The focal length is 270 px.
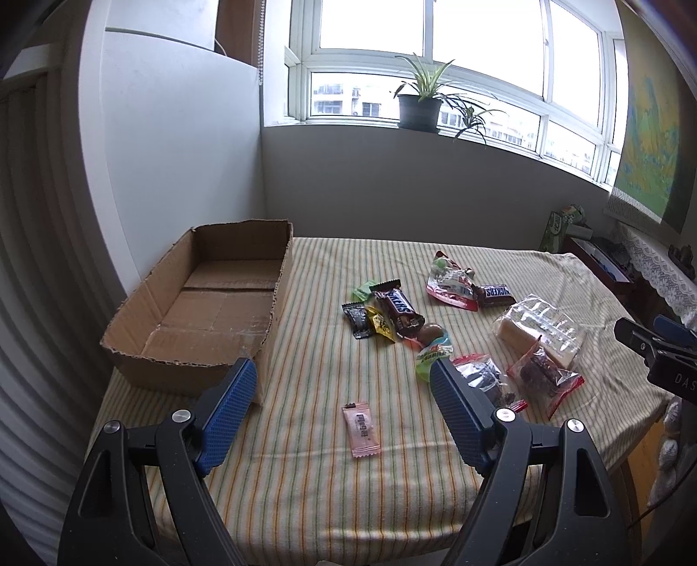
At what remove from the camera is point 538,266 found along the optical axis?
426mm

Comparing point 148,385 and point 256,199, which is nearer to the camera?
point 148,385

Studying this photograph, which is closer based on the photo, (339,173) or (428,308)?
(428,308)

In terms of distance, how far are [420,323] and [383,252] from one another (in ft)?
0.56

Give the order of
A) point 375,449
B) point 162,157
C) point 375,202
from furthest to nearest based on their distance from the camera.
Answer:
point 375,202 → point 162,157 → point 375,449

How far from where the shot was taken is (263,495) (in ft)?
0.48

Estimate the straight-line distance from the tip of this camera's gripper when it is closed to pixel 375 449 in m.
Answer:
0.11

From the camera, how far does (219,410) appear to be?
7.4 cm

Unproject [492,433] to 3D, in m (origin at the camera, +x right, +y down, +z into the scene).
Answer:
(0.045, 0.043, 0.063)

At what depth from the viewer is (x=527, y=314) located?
10.56 inches

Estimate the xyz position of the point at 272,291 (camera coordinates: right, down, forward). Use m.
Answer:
(-0.092, 0.001, 0.338)

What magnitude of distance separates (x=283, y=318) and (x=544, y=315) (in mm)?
318

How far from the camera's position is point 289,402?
21.5 cm

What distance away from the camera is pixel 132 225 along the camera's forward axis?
25.2 cm

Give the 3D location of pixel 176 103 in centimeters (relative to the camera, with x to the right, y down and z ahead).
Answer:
(-26.1, -29.0, 28.0)

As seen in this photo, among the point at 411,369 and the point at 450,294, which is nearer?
the point at 411,369

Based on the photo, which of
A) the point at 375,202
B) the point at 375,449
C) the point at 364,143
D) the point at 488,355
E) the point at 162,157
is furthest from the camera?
the point at 375,202

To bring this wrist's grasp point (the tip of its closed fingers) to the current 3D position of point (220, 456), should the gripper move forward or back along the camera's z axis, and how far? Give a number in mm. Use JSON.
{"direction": "back", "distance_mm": 63}

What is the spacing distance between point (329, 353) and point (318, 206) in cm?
68.3

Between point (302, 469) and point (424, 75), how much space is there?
95.1cm

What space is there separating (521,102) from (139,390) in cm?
204.8

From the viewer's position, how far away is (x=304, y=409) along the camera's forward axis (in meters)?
0.21

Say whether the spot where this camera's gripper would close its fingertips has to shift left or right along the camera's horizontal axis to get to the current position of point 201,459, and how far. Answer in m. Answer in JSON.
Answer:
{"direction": "left", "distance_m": 0.040}

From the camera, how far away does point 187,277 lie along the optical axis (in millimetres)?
349

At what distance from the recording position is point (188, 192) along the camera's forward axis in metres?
0.38

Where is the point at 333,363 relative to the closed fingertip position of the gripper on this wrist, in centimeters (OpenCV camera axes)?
(-1.0, 3.6, 12.1)

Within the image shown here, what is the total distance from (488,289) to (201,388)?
0.35 metres
